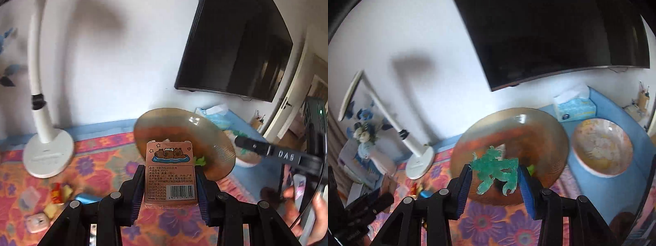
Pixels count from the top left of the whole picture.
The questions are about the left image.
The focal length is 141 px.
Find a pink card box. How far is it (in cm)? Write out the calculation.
Pixel: (170, 174)
Endpoints: (145, 173), (195, 173)
Apparent span = 195 - 145 = 50 px
True span ≈ 3.9 cm
Depth = focal length × true span / apparent span = 141 × 3.9 / 50 = 11.0 cm
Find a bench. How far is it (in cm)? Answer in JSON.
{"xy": [170, 227], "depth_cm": 22.2}
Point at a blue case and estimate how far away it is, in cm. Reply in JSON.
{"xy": [85, 198], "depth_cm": 20.3}
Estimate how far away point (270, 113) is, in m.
1.358
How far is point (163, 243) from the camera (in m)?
0.193
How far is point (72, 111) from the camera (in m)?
0.342
